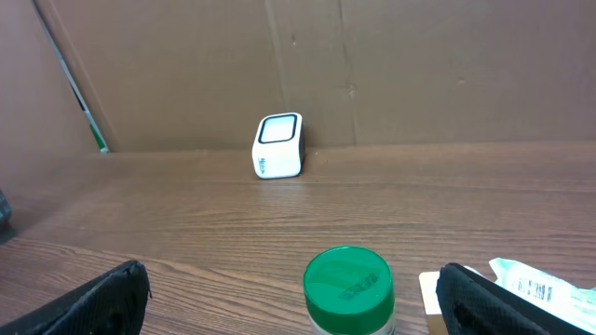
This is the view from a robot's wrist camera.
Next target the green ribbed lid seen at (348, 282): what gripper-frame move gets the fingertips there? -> 3.8 centimeters right, 9.5 centimeters down, 9.2 centimeters forward
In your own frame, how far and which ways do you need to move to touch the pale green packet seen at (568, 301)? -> 18.7 centimeters right, 9.9 centimeters down, 7.8 centimeters forward
